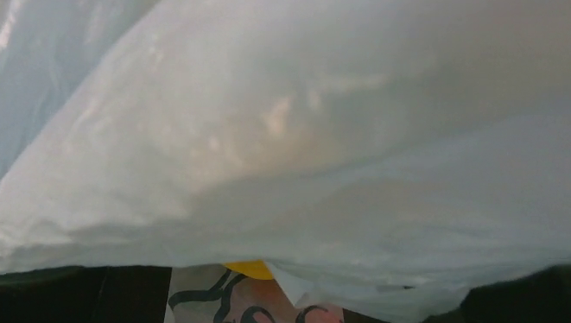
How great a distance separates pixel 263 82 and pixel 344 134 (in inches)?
0.68

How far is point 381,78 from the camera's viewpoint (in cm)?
6.6

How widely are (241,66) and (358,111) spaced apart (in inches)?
0.90

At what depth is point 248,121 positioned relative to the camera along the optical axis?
68 millimetres

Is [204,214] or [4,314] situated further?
[204,214]

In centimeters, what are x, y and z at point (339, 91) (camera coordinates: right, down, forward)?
(0.9, -1.2, 6.7)

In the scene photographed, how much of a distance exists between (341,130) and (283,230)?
0.021 meters

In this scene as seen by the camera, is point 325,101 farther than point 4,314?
Yes

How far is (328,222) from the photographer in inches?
2.72

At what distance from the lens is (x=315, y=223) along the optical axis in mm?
70

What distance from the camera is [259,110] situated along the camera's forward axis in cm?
6.8

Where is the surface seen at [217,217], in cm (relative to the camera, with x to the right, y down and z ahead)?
(-1.3, 1.1, 7.1)

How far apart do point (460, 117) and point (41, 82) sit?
0.118 m

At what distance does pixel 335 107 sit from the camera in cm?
6.7

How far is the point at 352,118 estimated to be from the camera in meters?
0.066

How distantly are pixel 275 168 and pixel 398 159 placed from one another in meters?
0.022

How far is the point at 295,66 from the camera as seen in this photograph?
67 mm

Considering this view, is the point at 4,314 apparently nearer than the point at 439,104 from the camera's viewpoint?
Yes

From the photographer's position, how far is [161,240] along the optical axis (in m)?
0.072

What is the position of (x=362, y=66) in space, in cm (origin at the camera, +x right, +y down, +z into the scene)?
(1.3, -1.7, 6.6)
